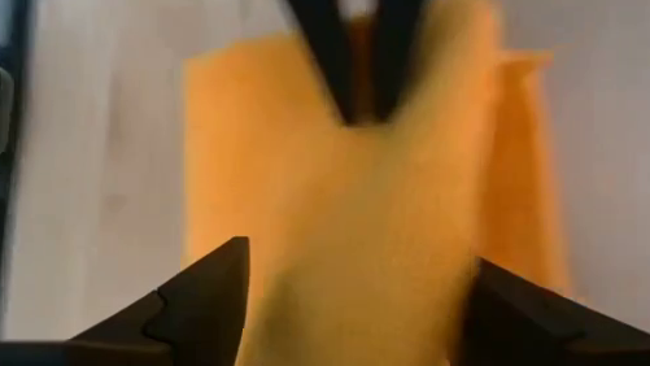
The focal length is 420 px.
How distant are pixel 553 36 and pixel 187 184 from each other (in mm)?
140

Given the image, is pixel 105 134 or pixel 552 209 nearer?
pixel 552 209

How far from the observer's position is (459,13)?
10.1 centimetres

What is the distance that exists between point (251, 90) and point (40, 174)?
12.7 cm

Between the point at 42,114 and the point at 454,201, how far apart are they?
0.204 m

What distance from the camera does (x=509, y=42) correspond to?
13.9cm

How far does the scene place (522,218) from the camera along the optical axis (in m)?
0.129

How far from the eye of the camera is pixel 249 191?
143 millimetres

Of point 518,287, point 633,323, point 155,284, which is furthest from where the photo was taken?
point 155,284

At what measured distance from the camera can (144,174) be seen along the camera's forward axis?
17.6 cm

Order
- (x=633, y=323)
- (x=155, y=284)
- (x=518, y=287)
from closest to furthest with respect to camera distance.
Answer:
(x=518, y=287) < (x=633, y=323) < (x=155, y=284)

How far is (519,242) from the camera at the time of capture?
0.128 meters

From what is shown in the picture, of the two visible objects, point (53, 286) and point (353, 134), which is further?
point (53, 286)

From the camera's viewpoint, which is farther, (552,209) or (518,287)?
(552,209)

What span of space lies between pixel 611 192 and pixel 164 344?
0.422 feet

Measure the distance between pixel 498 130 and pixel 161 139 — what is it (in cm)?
13.2

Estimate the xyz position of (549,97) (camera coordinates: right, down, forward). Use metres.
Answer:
(0.070, -0.027, 0.134)

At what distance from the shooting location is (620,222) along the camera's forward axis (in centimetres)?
12.5

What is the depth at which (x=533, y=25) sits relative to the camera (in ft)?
0.451

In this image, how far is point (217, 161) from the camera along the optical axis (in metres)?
0.153

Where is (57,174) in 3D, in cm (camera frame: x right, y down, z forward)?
(-12.8, -0.4, 19.1)

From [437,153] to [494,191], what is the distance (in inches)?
1.82

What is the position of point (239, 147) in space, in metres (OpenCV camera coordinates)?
(-0.031, -0.013, 0.147)
